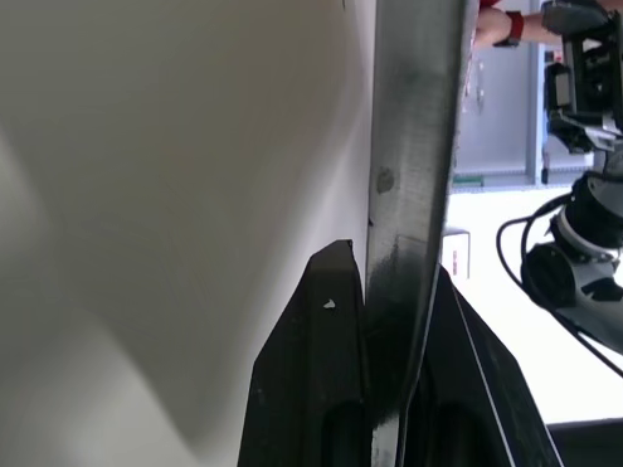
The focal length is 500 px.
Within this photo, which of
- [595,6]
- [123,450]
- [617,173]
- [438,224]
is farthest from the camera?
[617,173]

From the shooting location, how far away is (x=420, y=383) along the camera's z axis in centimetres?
6.7

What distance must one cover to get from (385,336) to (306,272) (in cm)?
2.4

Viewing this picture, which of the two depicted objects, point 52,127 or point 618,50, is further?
point 618,50

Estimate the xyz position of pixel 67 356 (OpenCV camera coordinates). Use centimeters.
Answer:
(-3.8, 1.9, 7.9)

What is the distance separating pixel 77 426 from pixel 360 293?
5.1 centimetres

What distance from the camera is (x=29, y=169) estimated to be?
0.233ft

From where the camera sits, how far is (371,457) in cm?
7.0

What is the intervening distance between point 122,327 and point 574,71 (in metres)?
0.323

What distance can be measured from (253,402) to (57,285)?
0.036 meters

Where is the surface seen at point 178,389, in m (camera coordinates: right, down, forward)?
(-0.028, 0.033, 0.106)

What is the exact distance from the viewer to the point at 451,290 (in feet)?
0.259

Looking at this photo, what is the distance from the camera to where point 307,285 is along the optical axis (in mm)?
82

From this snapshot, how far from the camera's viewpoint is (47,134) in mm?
74

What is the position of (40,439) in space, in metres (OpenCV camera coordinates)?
(-0.040, 0.031, 0.075)

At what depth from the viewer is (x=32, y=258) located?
72 millimetres

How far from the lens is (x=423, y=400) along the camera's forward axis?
0.066 m

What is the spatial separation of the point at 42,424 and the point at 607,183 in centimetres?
44.5

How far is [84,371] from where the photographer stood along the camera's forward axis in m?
0.083

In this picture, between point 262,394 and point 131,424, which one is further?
point 131,424

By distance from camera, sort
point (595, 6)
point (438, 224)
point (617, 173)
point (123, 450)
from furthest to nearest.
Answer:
point (617, 173), point (595, 6), point (123, 450), point (438, 224)

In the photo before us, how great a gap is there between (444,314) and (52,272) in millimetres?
59

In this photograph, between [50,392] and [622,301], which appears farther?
[622,301]
